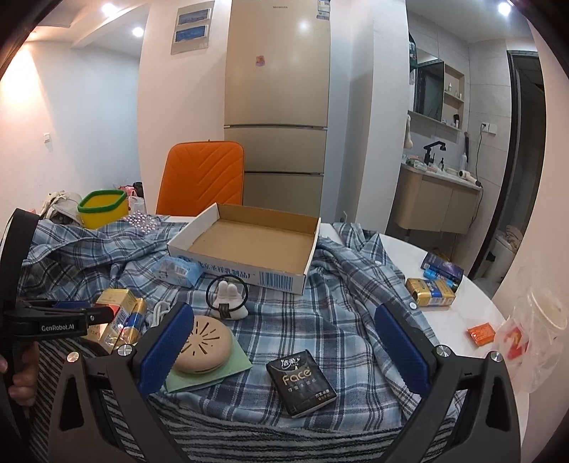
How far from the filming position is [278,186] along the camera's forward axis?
3.659 ft

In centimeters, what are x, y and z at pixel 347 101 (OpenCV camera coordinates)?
(46.1, -101.0, 131.6)

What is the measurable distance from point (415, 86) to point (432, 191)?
2.833 ft

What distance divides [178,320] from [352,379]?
0.626 ft

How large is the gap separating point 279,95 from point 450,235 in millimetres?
1931

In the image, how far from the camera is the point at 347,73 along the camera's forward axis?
3.943ft

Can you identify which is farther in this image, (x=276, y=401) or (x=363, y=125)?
(x=363, y=125)

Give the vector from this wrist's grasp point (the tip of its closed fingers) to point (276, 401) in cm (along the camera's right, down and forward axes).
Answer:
(-0.8, 12.0, 4.1)

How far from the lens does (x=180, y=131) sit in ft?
4.55

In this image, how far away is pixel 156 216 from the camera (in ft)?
1.62

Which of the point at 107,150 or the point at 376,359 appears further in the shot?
the point at 107,150

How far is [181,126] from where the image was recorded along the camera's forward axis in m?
1.37

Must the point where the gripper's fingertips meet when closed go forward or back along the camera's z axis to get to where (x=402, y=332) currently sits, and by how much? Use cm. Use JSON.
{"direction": "back", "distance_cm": 5.2}

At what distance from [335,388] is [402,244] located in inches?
15.26

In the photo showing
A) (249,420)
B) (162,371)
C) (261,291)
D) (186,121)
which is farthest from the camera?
(186,121)

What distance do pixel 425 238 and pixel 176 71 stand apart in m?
2.63

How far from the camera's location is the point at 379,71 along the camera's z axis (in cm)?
84.5

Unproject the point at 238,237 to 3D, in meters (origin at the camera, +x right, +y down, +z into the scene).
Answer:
(-0.093, -0.006, 0.434)

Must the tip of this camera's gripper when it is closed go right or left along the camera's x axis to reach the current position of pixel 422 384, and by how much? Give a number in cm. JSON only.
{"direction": "right", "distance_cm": 4.9}

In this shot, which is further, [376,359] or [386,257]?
[386,257]

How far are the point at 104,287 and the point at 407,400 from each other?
0.44 metres

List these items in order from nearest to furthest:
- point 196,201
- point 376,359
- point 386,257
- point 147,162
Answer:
point 376,359
point 386,257
point 196,201
point 147,162

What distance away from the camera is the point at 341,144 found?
1.49 m

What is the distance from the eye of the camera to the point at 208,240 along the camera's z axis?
1.370 feet

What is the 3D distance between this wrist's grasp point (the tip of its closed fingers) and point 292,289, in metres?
0.18

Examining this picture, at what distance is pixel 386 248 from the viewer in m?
0.45

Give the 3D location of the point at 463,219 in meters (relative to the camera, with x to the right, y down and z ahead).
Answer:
(1.390, -0.160, 1.264)
